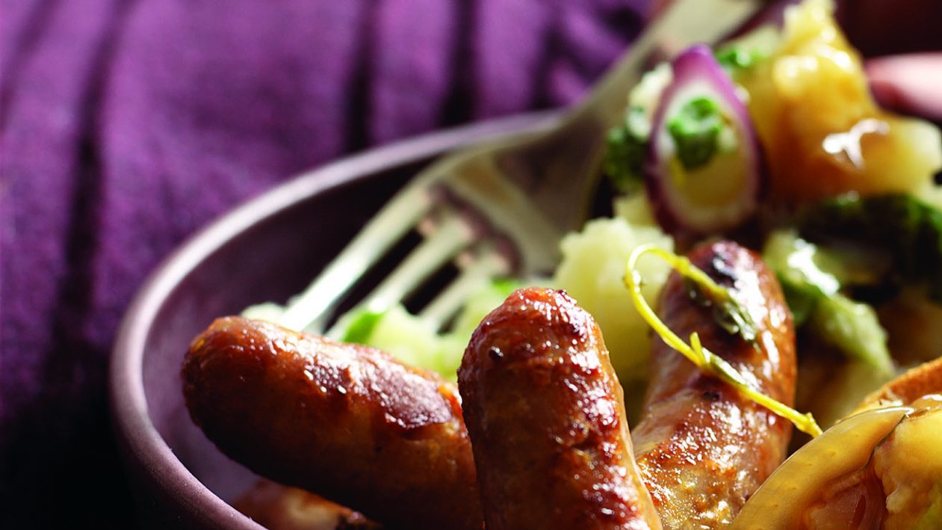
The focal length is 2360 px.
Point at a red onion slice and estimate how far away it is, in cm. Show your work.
Pixel: (720, 157)
Opposite edges: (699, 43), (704, 235)
Apparent span = sqrt((704 - 699)**2 + (235 - 43)**2) = 192 px
Real span ~ 2.7 cm
Distance = focal length * real span / apparent span = 2360 * 2.7 / 192 = 33.2 cm
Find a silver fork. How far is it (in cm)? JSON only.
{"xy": [551, 152], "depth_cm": 37.5}
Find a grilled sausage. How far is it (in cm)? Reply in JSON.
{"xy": [689, 422], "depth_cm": 28.6}
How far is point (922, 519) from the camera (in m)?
0.269
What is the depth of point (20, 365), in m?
0.341
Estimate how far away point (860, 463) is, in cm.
27.4
